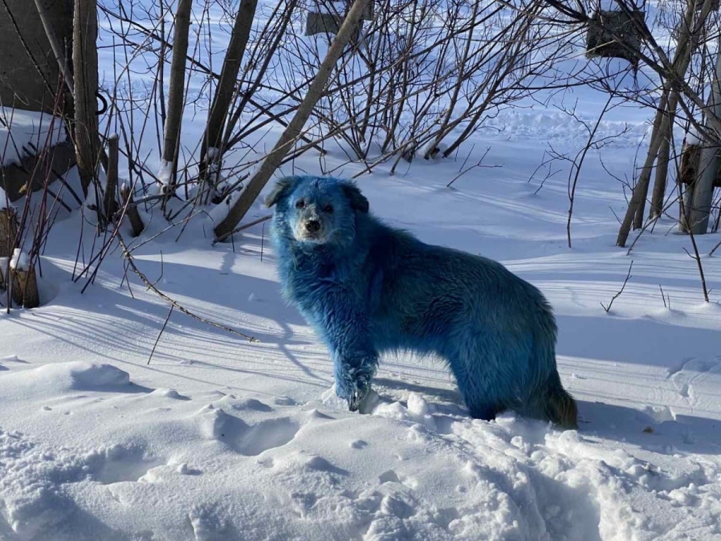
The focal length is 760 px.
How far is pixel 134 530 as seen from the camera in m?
2.57

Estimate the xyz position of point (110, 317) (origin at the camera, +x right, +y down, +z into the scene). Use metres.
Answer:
(-1.60, 0.30, 4.90)

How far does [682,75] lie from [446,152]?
4912mm

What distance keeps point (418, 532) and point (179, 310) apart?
2.91m

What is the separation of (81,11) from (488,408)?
4.29 meters

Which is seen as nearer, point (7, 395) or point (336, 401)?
point (7, 395)

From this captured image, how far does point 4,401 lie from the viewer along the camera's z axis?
3.26 metres

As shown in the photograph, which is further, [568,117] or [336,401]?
[568,117]

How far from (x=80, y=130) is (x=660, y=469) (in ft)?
16.4

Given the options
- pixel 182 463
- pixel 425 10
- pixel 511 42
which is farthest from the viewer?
pixel 425 10

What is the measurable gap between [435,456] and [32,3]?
20.0 feet

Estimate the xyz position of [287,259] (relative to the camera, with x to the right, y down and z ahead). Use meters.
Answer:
(-0.39, -0.06, 4.01)

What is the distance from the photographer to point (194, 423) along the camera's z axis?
10.3 ft

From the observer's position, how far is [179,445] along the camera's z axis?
9.85 ft

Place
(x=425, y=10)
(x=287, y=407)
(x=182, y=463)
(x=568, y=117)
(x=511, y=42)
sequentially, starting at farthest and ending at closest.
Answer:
(x=568, y=117), (x=425, y=10), (x=511, y=42), (x=287, y=407), (x=182, y=463)

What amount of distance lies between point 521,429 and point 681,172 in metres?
4.95

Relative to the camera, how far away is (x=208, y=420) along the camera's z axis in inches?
124

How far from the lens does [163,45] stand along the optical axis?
22.3ft

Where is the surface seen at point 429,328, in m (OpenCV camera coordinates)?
(0.35, 0.30, 3.92)

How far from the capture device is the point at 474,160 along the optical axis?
11.3m

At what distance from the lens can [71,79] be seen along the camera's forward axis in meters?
6.68

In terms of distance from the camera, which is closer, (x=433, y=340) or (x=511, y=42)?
(x=433, y=340)

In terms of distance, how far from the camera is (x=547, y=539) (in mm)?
2828
